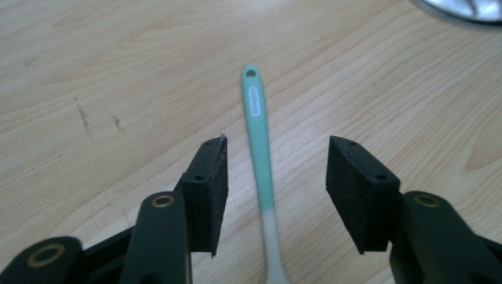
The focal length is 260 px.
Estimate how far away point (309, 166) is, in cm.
17.6
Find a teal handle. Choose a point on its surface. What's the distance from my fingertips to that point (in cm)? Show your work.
Where the fingertips would meet: pixel (273, 159), depth ≈ 11.4 cm
Teal handle: pixel (253, 95), depth ≈ 18.8 cm
Forward = object depth - fingertip depth = 18.8 - 11.4 = 7.4 cm
Right of the fingertips ≈ -0.8 cm
Down from the fingertips ≈ -4.2 cm
Straight-line distance = √(forward² + right² + down²) = √(7.4² + (-0.8)² + (-4.2)²) = 8.5 cm
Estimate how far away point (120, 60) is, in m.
0.210
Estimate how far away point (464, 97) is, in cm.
19.1
